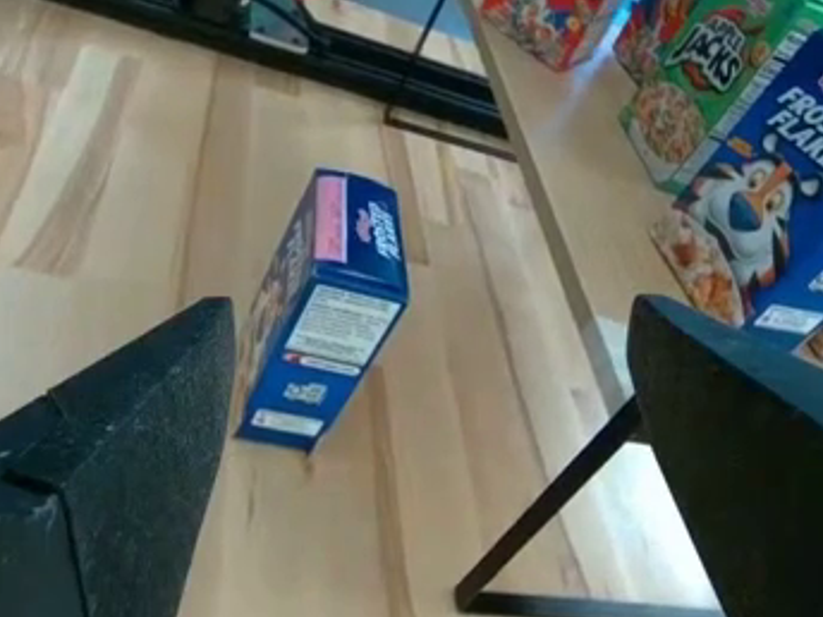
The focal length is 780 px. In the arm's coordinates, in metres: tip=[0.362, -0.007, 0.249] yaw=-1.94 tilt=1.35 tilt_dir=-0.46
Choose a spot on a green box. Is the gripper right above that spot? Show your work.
Green box: pixel (769, 3)
Going straight down, the gripper lands: below the image
Offset right in the image ≈ 0.193 m
Offset up in the image ≈ 0.293 m
Image right, in the arm's axes = (cos(yaw), sin(yaw)) = (cos(-1.94), sin(-1.94)) = (-0.361, -0.933)
Image up, in the arm's axes = (-sin(yaw), cos(yaw)) = (0.933, -0.361)
Move = offset right × image right + offset up × image up = 0.193 × (-0.361, -0.933) + 0.293 × (0.933, -0.361) = (0.204, -0.286) m
Target = tip + move = (0.362, -0.007) + (0.204, -0.286) = (0.566, -0.293) m
Distance to move = √(0.204² + (-0.286)²) = 0.351 m
Lined up (within 0.02 m)? 0.351 ≥ 0.02, so no
